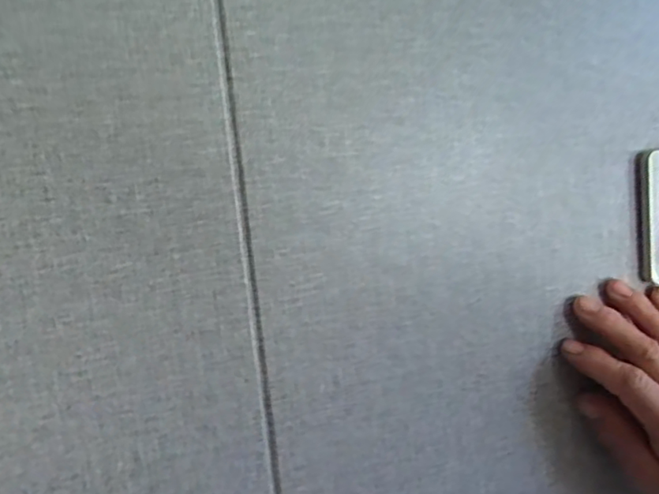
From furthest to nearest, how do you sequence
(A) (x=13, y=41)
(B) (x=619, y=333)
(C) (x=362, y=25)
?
(B) (x=619, y=333) > (C) (x=362, y=25) > (A) (x=13, y=41)

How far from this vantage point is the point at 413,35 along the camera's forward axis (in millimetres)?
321

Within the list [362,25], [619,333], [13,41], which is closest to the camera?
[13,41]

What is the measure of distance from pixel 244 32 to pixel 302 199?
0.089 metres

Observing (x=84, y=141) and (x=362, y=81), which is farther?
(x=362, y=81)

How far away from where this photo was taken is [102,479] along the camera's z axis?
0.301 metres

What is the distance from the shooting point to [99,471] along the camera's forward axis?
0.300m

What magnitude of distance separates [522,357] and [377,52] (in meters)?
0.203

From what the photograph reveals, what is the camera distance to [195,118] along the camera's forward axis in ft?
0.968

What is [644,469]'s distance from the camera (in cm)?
35.6

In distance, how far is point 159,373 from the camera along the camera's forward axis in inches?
11.93

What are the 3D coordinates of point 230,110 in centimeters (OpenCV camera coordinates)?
(-5.0, -7.0, 30.0)

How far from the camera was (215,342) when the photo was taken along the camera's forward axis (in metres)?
0.310

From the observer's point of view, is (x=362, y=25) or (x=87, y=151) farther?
(x=362, y=25)

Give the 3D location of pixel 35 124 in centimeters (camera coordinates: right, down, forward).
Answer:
(-13.6, -5.7, 27.7)

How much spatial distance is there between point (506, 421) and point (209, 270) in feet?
0.678

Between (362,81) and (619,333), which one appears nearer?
(362,81)

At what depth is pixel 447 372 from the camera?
1.144 ft

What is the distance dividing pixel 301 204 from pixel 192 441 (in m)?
0.138

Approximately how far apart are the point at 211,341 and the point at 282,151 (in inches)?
4.18

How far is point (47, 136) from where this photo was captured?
279 mm

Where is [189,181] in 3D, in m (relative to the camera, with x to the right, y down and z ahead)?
(-0.070, -0.033, 0.298)

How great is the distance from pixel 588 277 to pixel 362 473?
0.187m
